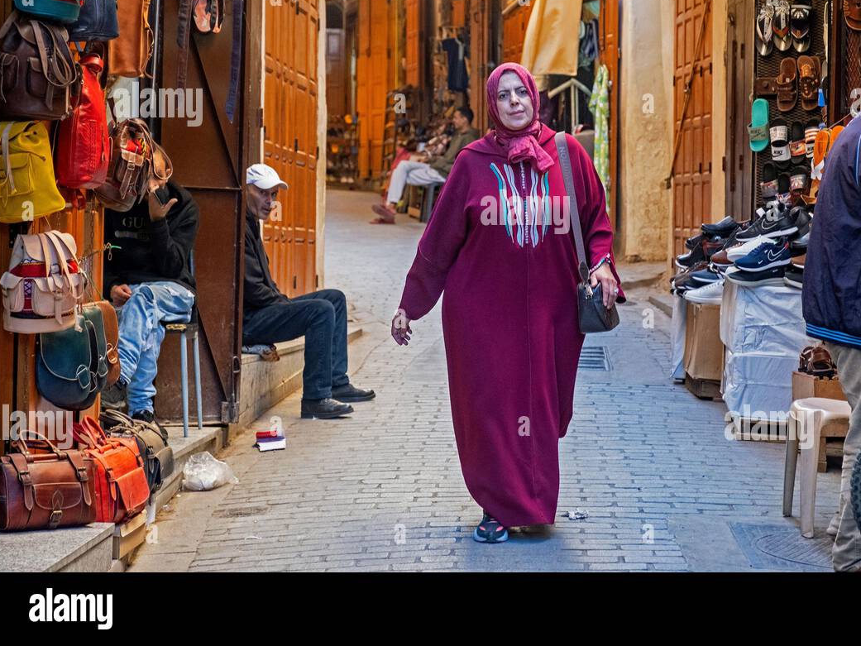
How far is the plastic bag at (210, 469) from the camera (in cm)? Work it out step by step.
Opposite edges: (181, 479), (238, 479)
Real span across the view: about 27.9 cm
Span in pixels = 238 - 181 = 57 px
Focal length: about 1280 px
Depth = focal length * real span / span in pixels = 1280 * 27.9 / 57 = 626.5 cm
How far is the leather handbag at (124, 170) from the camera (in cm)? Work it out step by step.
Opposite edges: (141, 119), (114, 210)
Real span across the view: about 39.1 cm
Span in pixels = sqrt((141 - 114)^2 + (210 - 119)^2) = 95 px
Depth = focal length * real span / span in pixels = 1280 * 39.1 / 95 = 526.8 cm
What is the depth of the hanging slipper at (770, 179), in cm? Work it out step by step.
Opposite edges: (769, 162), (769, 199)
Real span across the view: about 27.1 cm
Span in pixels = 199 - 162 = 37 px
Depth = focal length * real span / span in pixels = 1280 * 27.1 / 37 = 937.5 cm
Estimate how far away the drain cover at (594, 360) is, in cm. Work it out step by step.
Opposite edges: (579, 360), (609, 359)
Real span across the view: about 24.4 cm
Span in pixels = sqrt((609 - 579)^2 + (360 - 359)^2) = 30 px
Depth = focal length * real span / span in pixels = 1280 * 24.4 / 30 = 1041.1 cm
